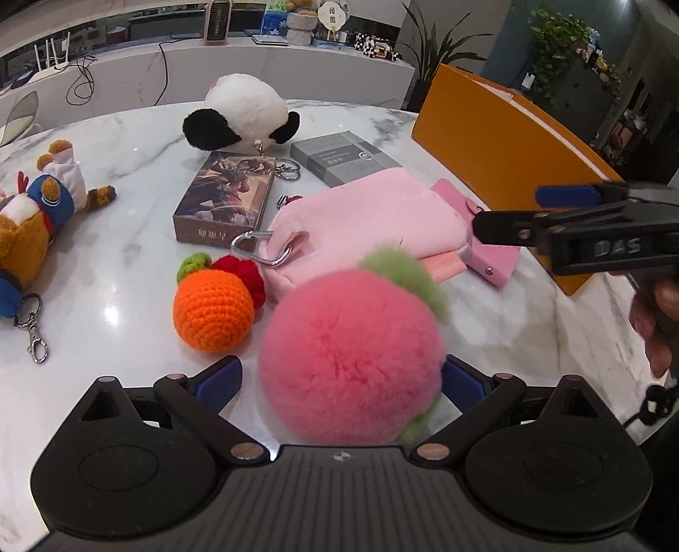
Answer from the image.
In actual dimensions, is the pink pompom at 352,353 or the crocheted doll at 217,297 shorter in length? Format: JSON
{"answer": "crocheted doll"}
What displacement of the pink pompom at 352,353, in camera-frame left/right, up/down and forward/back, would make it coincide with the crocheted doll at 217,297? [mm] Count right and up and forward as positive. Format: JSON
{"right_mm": -61, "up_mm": 17, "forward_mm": 32}
